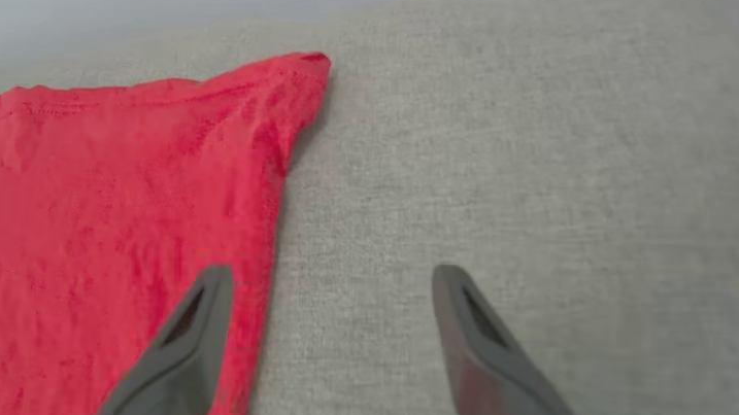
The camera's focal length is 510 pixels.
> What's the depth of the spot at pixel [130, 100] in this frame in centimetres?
26.3
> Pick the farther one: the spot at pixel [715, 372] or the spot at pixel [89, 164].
spot at pixel [89, 164]
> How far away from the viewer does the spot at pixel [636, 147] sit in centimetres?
20.9
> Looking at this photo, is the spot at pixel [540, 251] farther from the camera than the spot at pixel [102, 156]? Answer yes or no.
No
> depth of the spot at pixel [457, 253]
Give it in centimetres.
19.2
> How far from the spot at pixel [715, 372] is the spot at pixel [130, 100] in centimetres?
28.1
